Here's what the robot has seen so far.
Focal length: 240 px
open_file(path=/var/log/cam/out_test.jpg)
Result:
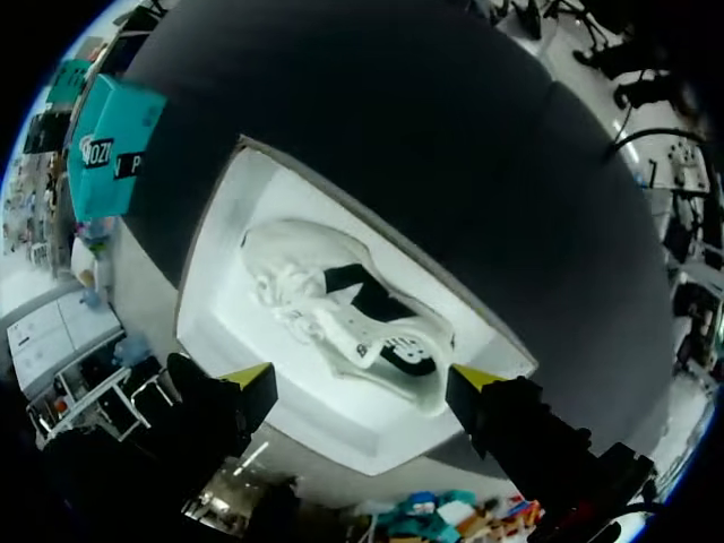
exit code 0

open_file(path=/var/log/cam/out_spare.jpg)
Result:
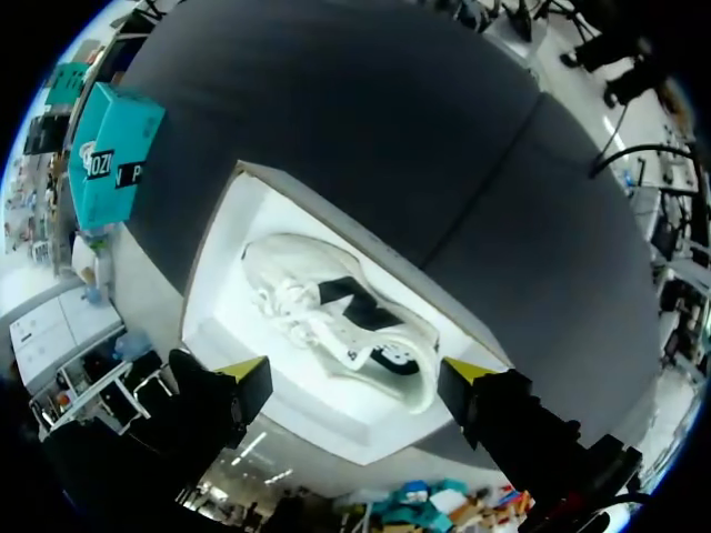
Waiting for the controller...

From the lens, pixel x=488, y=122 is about 0.231 m away.
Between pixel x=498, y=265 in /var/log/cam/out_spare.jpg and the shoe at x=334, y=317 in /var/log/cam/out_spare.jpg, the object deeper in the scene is pixel x=498, y=265 in /var/log/cam/out_spare.jpg.
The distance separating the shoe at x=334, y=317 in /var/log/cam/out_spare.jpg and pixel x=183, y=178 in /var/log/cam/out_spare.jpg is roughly 0.372 m.
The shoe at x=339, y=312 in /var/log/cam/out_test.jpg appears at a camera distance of 0.210 m.
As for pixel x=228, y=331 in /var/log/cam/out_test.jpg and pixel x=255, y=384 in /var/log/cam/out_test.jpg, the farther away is pixel x=228, y=331 in /var/log/cam/out_test.jpg.
